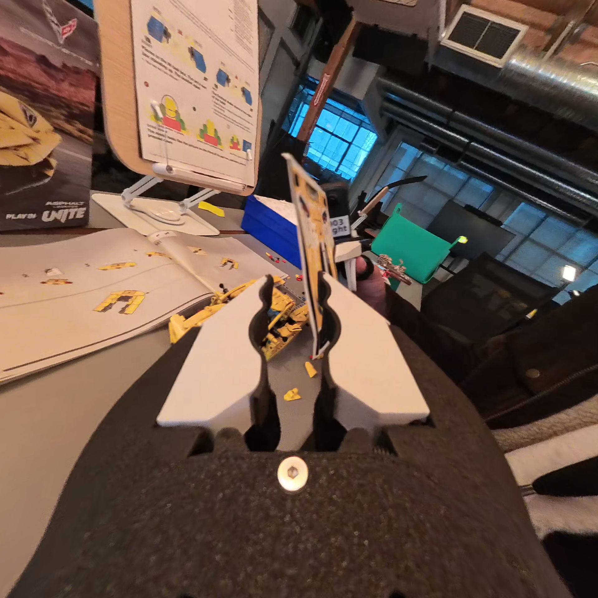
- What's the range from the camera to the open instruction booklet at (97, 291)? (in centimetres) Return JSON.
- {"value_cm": 31.0}
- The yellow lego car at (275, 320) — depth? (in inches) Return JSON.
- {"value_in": 13.7}
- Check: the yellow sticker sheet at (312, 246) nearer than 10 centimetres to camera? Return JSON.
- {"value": false}
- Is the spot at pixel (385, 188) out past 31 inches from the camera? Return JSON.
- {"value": true}
